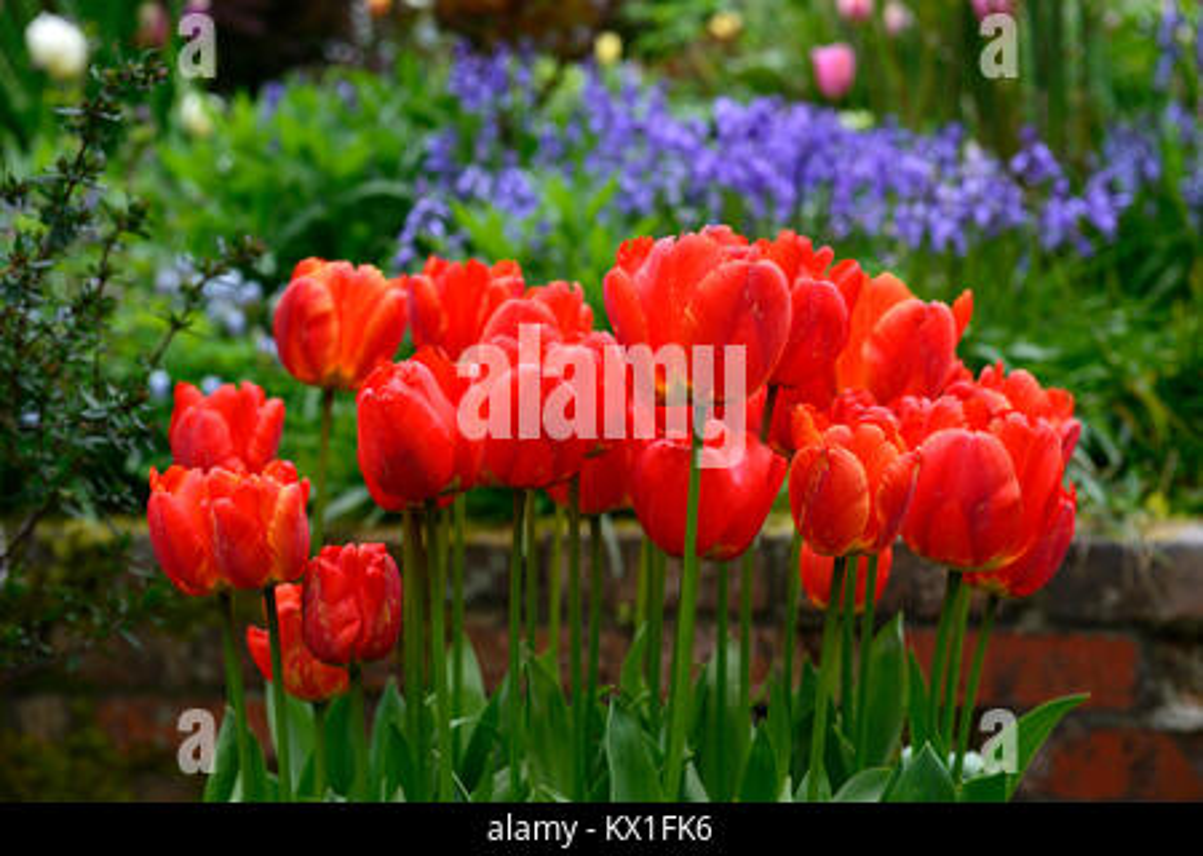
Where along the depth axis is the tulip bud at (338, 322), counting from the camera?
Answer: Roughly 1066 millimetres.
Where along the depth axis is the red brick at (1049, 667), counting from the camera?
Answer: Roughly 1702 millimetres.
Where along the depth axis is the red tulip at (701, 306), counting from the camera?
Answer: Roughly 889 millimetres.
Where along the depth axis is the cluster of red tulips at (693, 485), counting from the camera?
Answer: Roughly 905 millimetres.
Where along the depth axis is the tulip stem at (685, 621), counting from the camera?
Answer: Roughly 923 millimetres.
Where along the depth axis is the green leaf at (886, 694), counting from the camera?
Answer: Roughly 1135 millimetres.
